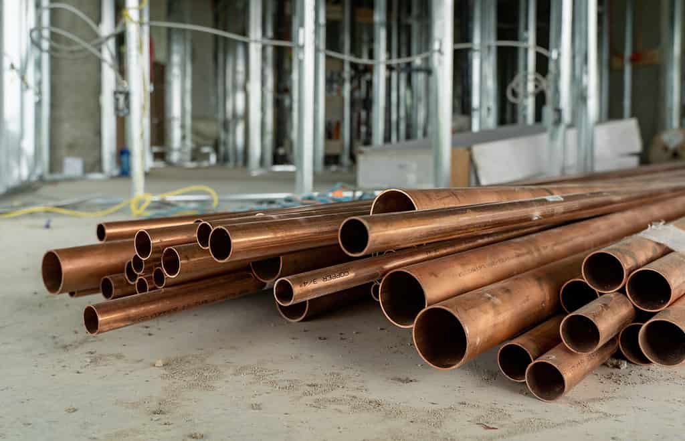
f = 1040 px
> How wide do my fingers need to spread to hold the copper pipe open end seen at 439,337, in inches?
2.1 in
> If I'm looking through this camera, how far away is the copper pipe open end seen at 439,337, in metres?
0.870 m
